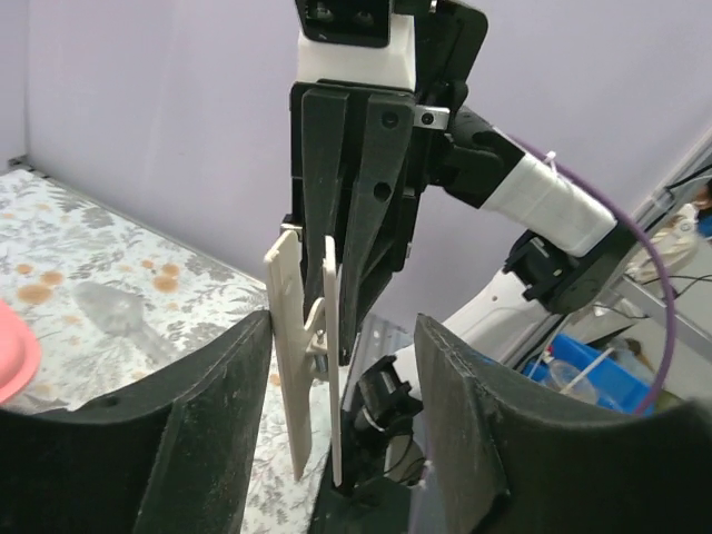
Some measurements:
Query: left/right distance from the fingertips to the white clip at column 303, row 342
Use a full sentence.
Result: The lateral shift required before the jaws line up with the white clip at column 303, row 342 is 0.016m to the left.
